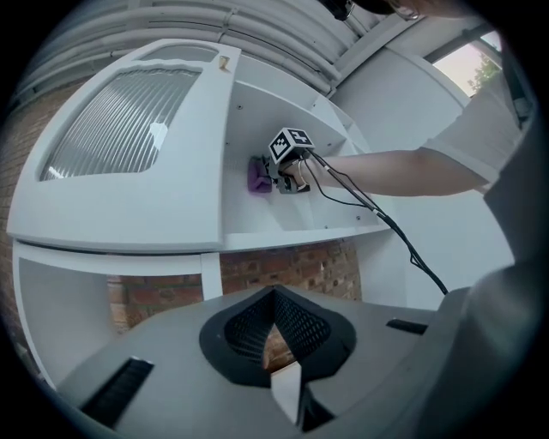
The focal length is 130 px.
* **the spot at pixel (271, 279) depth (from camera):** 449 millimeters.
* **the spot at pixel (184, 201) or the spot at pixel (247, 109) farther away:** The spot at pixel (247, 109).
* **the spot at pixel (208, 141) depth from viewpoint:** 106 millimeters.
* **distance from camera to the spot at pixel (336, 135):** 362 millimeters.
